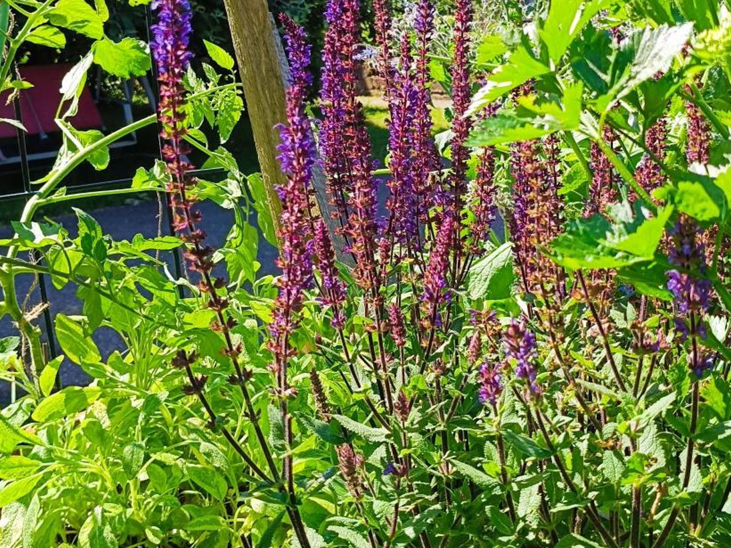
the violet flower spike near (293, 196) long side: 18.7 centimeters
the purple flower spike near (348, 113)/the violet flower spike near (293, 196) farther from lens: the purple flower spike
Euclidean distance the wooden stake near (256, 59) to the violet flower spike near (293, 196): 34.4 centimeters
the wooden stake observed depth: 85.0 centimeters
